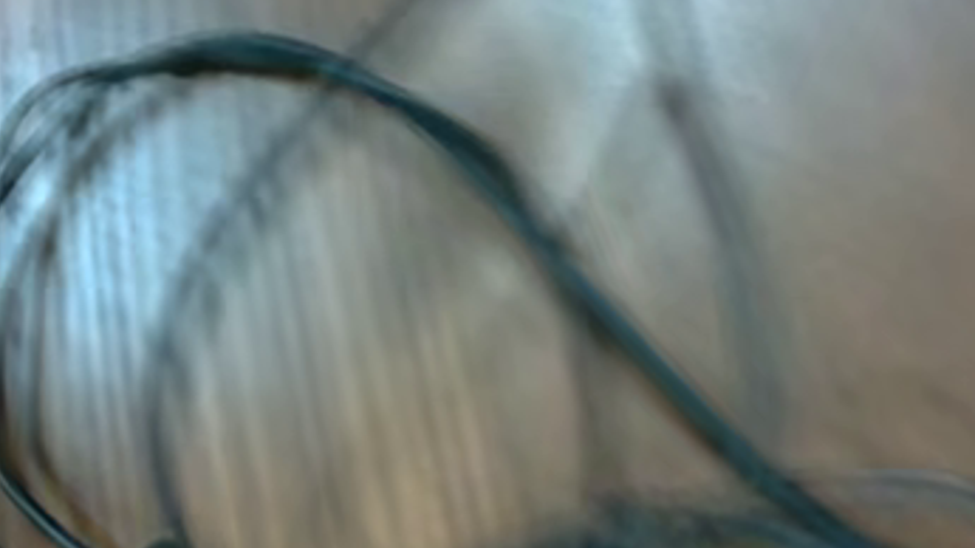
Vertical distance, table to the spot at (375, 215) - 0.0 cm.
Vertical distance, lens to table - 18.3 cm.
